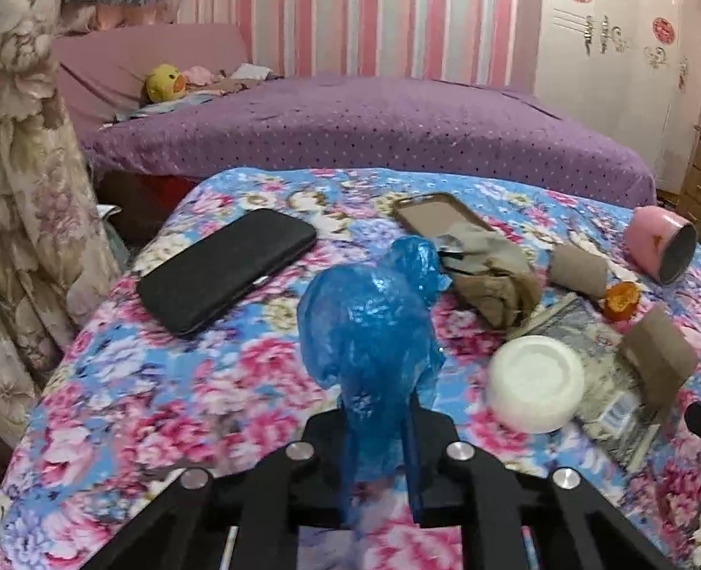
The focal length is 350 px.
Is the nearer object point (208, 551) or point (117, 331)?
point (208, 551)

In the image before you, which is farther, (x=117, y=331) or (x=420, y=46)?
(x=420, y=46)

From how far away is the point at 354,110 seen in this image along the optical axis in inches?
37.44

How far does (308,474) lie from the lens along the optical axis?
0.234 feet

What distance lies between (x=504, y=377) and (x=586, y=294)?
148 millimetres

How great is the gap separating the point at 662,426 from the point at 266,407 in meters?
0.249

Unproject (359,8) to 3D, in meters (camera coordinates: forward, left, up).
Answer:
(2.105, -0.020, 2.179)

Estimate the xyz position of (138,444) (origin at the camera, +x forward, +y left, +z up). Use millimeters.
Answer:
(151, 119, -86)

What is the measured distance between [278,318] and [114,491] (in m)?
0.154

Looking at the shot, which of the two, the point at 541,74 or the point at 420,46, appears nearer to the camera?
the point at 541,74

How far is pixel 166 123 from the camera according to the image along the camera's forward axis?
1007mm

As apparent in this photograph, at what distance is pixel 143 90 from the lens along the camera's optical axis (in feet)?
4.530

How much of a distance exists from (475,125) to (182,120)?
96.7 cm

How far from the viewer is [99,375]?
0.609ft

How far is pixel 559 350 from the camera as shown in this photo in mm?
175

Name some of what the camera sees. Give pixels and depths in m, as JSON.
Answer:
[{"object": "flowered bed", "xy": [162, 404], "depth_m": 0.175}, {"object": "blue plastic bag", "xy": [371, 330], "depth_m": 0.087}]

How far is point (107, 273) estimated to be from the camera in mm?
426

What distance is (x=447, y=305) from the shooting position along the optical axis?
245 mm
